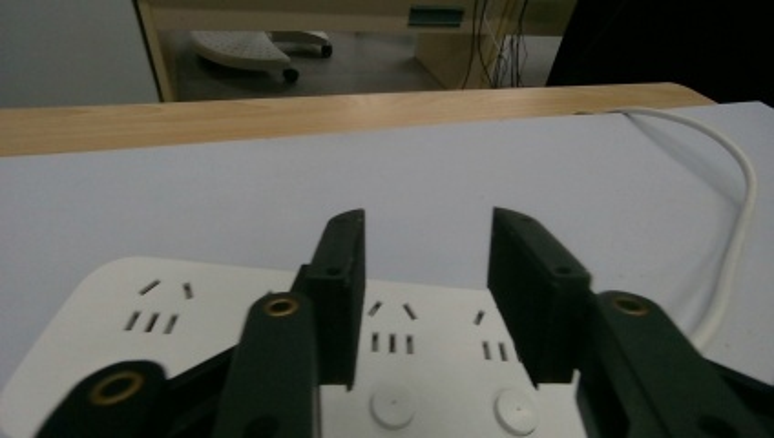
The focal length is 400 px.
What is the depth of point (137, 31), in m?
1.081
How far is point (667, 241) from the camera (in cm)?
26.2
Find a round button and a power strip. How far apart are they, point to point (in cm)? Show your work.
Round button: at (393, 409), depth ≈ 12.5 cm
Power strip: at (157, 309), depth ≈ 13.9 cm
Offset across the image ≈ 8.8 cm
Depth offset = 13.9 - 12.5 = 1.4 cm
Straight-line distance = √(offset across the image² + depth offset²) = √(8.8² + 1.4²) = 8.9 cm
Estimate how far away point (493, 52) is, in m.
1.568
